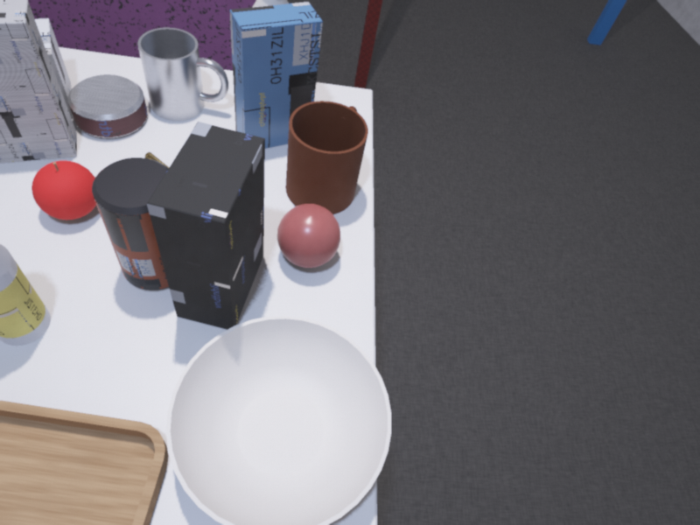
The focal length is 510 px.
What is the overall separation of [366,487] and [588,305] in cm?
150.6

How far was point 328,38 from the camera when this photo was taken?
2.372m

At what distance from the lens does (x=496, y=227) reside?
5.974 feet

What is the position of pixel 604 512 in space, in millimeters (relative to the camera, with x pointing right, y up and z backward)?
(647, -635, -1294)

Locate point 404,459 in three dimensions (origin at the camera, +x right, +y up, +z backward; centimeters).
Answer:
(14.0, -50.4, -129.9)

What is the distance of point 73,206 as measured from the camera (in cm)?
51.0

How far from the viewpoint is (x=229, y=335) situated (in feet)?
1.442

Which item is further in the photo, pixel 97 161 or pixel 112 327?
pixel 97 161

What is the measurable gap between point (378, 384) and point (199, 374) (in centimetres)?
15.1

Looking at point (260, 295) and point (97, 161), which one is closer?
point (260, 295)

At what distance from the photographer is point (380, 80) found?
7.342ft

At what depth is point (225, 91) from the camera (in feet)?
2.095

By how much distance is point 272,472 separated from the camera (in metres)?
0.420

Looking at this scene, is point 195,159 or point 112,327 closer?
point 195,159

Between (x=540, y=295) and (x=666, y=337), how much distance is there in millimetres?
420

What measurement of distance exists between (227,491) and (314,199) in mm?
311

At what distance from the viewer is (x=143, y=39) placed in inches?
23.73
